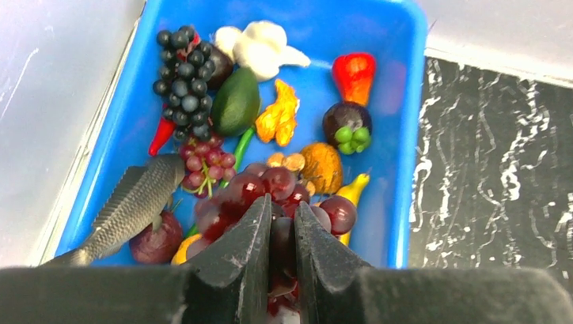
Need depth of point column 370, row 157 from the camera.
408 millimetres

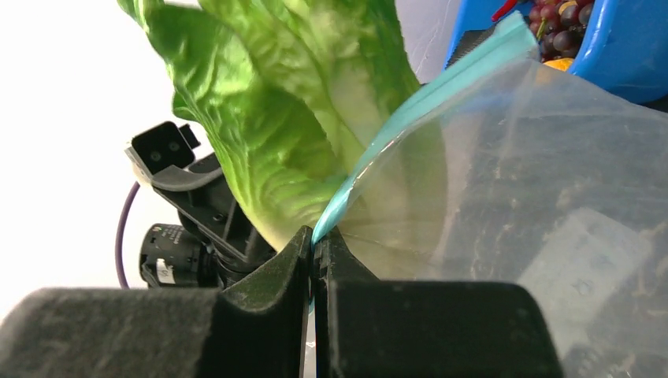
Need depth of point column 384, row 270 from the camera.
155 millimetres

